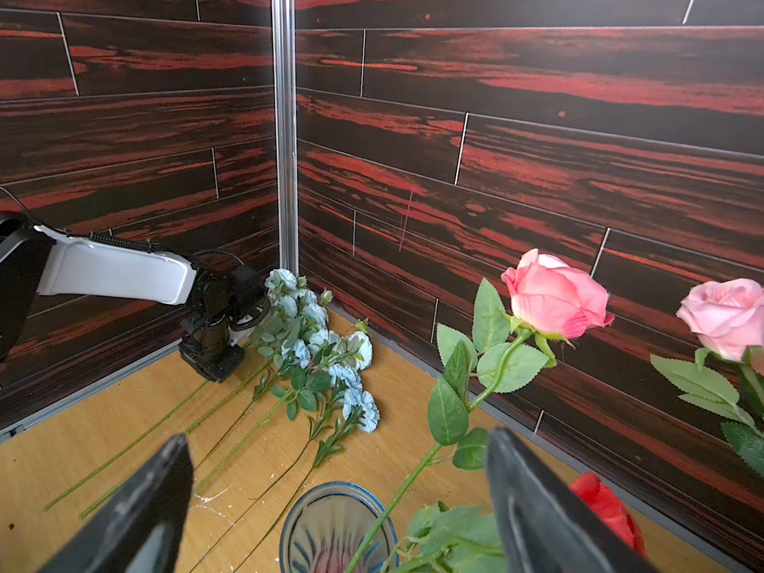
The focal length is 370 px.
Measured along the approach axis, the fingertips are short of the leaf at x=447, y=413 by fifteen centimetres.
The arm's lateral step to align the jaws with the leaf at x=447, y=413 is ten centimetres right.
